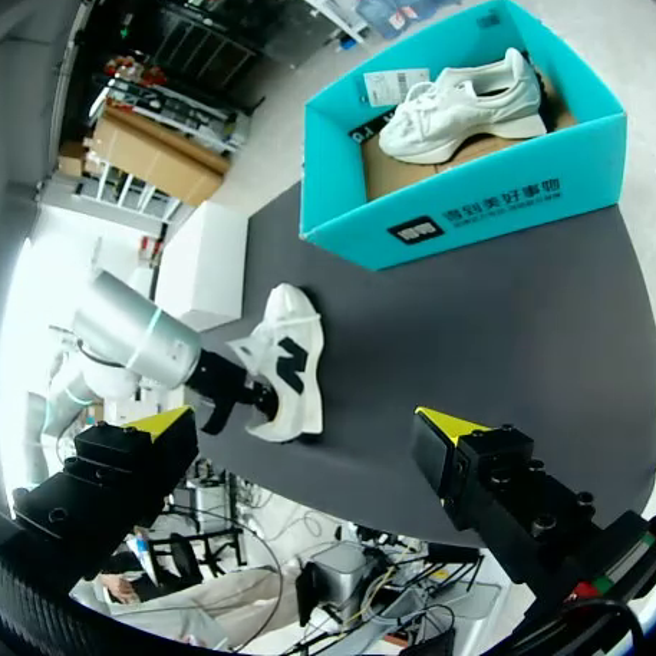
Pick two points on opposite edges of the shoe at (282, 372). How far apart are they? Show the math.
Actual size ≈ 25.1 cm
Edges: (268, 300), (295, 437)
Size in the image = √((295 - 268)² + (437 - 300)²) = 140 px
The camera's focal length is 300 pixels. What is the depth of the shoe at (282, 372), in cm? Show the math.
Distance from the camera = focal length · actual size / size in the image = 300 · 25.1 / 140 = 53.8 cm
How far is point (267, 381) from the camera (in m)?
0.481
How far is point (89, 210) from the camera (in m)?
3.918
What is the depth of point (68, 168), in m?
3.363
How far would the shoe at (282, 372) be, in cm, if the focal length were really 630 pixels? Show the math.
Distance from the camera = focal length · actual size / size in the image = 630 · 25.1 / 140 = 113.0 cm
